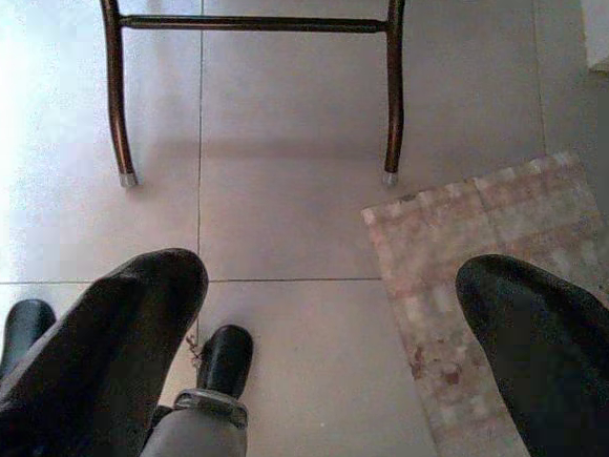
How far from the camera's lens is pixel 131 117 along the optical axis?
2.112 ft

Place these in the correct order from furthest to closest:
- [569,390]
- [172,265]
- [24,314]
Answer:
[24,314] > [172,265] > [569,390]

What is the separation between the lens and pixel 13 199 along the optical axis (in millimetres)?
620

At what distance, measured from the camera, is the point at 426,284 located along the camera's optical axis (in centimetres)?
65.9

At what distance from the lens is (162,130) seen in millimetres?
644

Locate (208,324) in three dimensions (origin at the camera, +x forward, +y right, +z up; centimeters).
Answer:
(62.3, -14.3, -14.2)

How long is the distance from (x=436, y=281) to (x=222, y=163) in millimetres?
379

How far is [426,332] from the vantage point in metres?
0.653

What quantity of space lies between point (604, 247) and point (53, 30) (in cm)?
94.7

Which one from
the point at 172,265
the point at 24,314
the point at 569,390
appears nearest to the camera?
the point at 569,390

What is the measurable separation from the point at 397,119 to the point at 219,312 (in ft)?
1.260

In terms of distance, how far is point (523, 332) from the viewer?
3.13 inches

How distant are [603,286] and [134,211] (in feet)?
2.450

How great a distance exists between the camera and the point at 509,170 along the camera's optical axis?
68.7 cm

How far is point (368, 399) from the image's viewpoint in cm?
63.7

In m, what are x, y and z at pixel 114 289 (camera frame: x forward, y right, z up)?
(0.072, -0.033, -0.011)

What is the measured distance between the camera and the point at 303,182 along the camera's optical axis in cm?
65.4

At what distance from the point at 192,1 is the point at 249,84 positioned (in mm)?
161

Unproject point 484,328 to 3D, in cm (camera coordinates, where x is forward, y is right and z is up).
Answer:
(9.4, 4.0, -2.2)

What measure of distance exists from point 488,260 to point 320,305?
55.8cm

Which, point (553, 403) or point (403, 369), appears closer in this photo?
point (553, 403)

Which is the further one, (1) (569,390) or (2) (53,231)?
(2) (53,231)
